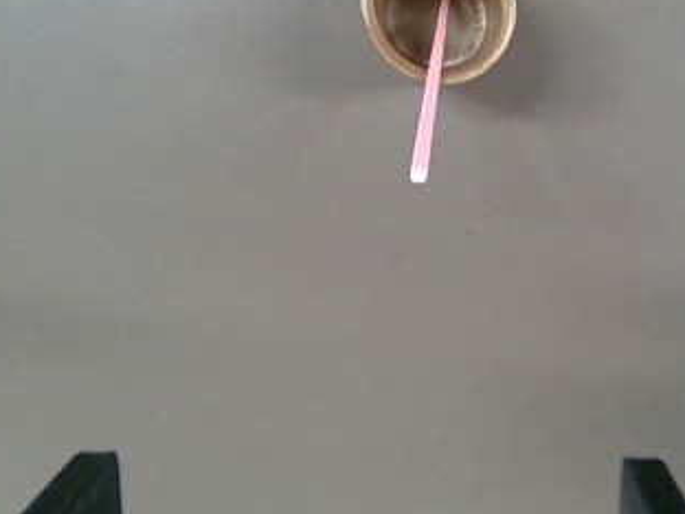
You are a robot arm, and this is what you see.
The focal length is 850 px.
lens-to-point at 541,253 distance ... 58.6 cm
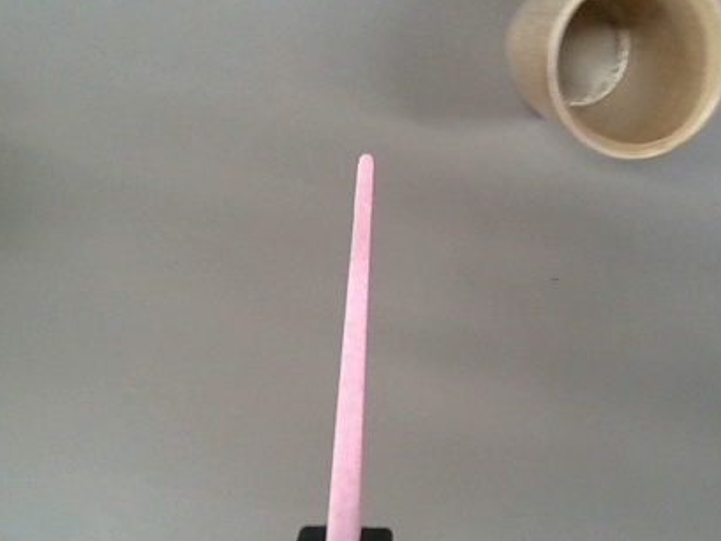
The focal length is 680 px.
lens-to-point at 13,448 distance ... 54.0 cm
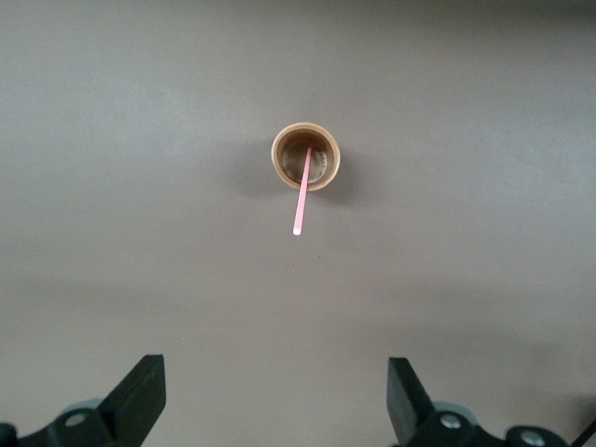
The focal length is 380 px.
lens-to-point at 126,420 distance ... 11.8 cm
